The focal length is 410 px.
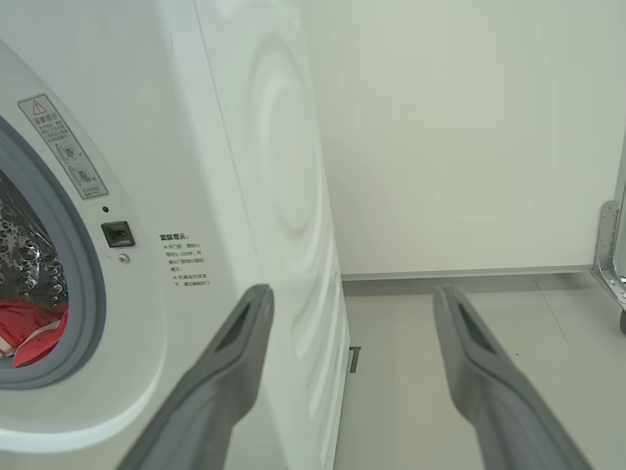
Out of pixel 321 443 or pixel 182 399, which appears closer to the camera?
pixel 182 399

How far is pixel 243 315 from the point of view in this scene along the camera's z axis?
3.90 inches

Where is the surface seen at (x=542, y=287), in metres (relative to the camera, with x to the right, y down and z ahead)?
(0.568, 0.127, 0.995)

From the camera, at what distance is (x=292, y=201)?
1.660ft

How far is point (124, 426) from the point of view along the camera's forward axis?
40.2 cm

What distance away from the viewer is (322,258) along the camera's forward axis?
2.190ft

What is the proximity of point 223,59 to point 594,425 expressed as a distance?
738mm

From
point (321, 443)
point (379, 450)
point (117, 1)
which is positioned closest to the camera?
point (117, 1)

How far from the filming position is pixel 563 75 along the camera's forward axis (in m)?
0.79

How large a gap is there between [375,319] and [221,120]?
739mm

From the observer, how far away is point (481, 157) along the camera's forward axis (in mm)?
866

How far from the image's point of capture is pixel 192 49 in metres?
0.29

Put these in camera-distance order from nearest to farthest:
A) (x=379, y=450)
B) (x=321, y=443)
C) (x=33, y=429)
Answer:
1. (x=33, y=429)
2. (x=321, y=443)
3. (x=379, y=450)

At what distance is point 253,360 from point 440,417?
697mm

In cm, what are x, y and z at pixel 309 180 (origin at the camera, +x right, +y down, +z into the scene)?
(-0.7, -7.9, 61.8)

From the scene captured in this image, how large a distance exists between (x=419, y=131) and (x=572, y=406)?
595 millimetres

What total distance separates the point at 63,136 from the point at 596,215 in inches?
37.85

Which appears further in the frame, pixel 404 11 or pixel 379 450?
pixel 404 11

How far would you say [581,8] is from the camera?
742 mm

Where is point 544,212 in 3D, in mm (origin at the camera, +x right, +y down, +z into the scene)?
(498, -52, 882)

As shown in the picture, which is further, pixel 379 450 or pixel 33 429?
pixel 379 450

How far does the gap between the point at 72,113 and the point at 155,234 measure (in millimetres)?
92

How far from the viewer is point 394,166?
90.6 centimetres
